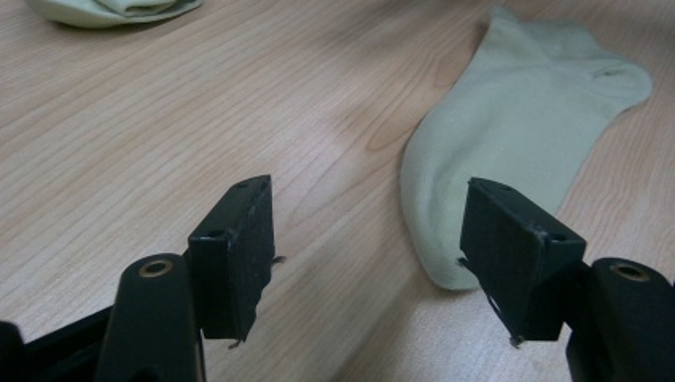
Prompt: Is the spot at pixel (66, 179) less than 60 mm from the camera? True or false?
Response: False

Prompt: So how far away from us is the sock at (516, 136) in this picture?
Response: 16.7 cm, roughly.

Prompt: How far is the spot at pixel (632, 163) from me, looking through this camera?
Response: I'd say 16.4 cm.

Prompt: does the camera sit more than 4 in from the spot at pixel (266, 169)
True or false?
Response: True

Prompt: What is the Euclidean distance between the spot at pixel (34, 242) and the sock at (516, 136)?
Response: roughly 20.4 cm

